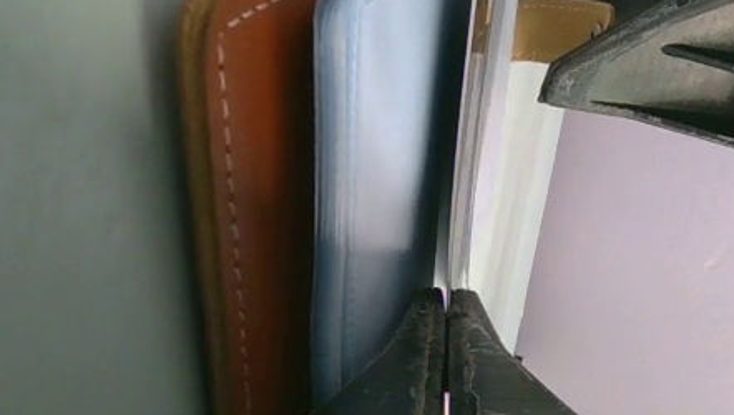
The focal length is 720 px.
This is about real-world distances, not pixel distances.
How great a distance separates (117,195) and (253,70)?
21 millimetres

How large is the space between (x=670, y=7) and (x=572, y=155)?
19.89 inches

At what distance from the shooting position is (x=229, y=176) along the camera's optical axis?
3.19 inches

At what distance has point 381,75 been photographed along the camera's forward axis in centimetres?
10.1

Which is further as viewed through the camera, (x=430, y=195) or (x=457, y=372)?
(x=430, y=195)

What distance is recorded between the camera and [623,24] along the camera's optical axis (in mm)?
191

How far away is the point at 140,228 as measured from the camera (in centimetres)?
7.3

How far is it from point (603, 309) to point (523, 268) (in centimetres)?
18.9

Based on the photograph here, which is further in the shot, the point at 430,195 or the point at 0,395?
the point at 430,195

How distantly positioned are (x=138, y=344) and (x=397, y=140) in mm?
53

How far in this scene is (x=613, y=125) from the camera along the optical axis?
26.11 inches

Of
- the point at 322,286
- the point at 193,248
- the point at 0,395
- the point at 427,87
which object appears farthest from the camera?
the point at 427,87

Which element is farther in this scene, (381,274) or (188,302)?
(381,274)

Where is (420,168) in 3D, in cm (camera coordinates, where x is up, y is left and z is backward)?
(0.7, -1.0, -13.1)

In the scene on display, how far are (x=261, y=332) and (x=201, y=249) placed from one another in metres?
0.02

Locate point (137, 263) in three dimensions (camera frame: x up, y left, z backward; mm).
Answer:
(-6, 22, -74)

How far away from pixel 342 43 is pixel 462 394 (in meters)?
0.05

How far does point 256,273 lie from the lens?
0.302ft

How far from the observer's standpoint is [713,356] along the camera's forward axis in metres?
0.64

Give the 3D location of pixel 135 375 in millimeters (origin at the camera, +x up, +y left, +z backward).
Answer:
(-18, 24, -78)

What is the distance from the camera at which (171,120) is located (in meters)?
0.07

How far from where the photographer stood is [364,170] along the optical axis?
103 millimetres

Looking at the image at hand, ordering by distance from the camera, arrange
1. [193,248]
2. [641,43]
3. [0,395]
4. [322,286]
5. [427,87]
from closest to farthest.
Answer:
[0,395]
[193,248]
[322,286]
[427,87]
[641,43]
